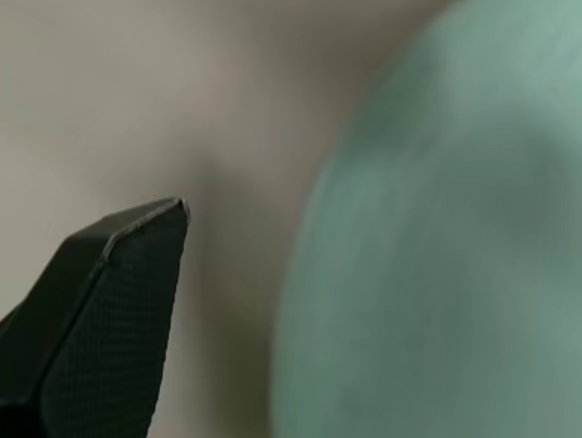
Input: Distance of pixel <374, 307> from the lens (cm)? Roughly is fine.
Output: 13
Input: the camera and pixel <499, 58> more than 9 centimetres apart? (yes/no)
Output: yes
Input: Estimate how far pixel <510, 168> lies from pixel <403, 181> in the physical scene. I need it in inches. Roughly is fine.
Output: 1
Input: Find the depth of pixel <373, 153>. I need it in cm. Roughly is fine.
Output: 14
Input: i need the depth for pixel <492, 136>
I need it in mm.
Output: 138
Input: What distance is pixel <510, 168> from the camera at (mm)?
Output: 137
